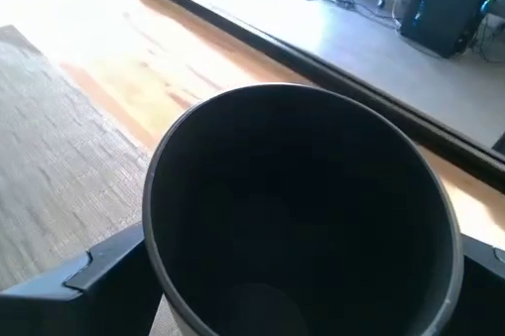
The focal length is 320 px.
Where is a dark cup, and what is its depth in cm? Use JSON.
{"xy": [303, 235], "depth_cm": 13.3}
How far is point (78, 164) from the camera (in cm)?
25.3
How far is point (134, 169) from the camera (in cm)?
25.4
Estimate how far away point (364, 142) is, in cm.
10.1
